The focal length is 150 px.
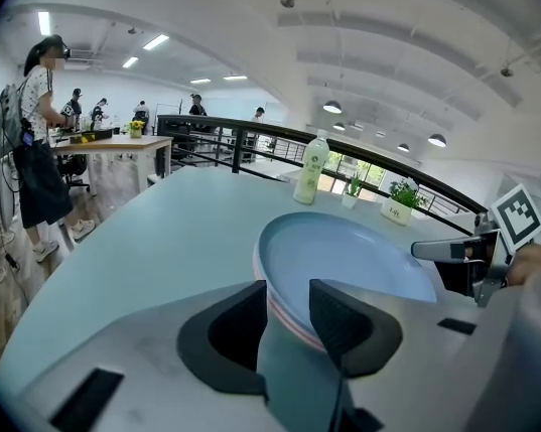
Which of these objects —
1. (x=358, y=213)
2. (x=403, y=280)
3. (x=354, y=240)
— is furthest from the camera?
(x=358, y=213)

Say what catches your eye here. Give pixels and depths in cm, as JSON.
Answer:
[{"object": "plate", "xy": [354, 258], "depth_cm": 18.4}]

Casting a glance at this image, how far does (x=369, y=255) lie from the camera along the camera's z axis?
7.44 inches

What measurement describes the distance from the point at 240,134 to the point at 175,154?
1907 mm

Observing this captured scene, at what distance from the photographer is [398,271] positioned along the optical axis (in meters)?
0.153

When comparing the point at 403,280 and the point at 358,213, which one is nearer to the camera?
the point at 403,280

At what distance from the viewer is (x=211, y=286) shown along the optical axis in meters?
0.167

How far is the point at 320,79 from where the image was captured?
12.349 feet

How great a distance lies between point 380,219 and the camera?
1.604 ft

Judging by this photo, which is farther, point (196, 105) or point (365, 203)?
point (196, 105)

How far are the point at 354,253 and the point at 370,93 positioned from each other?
5987 mm

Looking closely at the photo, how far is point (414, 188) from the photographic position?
1.343 ft

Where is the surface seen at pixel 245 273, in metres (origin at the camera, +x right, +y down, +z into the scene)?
(-0.034, 0.075, 0.195)

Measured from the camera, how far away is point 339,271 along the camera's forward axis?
6.35 inches

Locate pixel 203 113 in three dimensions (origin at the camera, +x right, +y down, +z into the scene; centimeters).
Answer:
(-165.0, -240.0, 305.8)

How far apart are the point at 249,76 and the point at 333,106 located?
2.218 m

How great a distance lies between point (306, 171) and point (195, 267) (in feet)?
1.150

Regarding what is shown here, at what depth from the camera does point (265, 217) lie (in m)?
0.337
